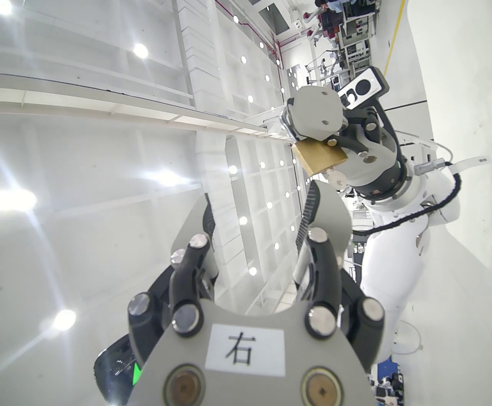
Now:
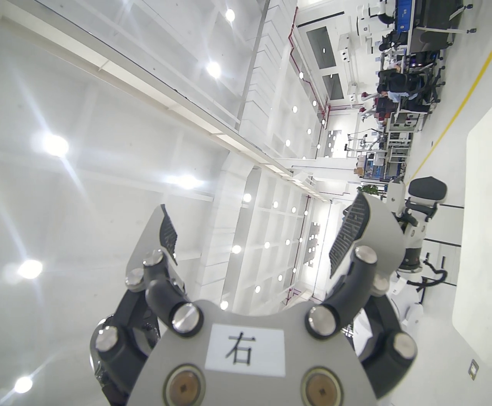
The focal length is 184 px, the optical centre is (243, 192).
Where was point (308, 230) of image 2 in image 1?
[301, 176]
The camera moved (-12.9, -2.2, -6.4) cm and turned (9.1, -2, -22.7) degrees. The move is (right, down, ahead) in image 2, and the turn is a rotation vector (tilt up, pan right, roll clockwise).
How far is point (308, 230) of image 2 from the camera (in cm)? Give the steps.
Same point in image 1: (301, 176)
Lens distortion: small
With the camera's turn undone = (301, 176) rotated by (-9.1, 2, 22.7) degrees = (304, 230)
Disparity in x = 304 − 308 = -4 px, too small to triangulate
Depth by eye ≈ 766.3 cm
